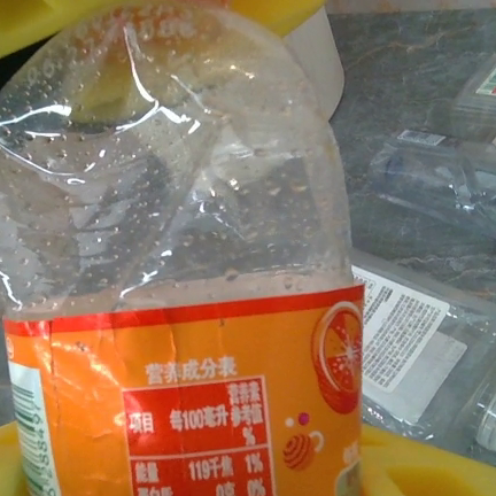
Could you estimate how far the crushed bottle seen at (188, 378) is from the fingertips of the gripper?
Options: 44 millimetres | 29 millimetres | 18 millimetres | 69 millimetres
44 millimetres
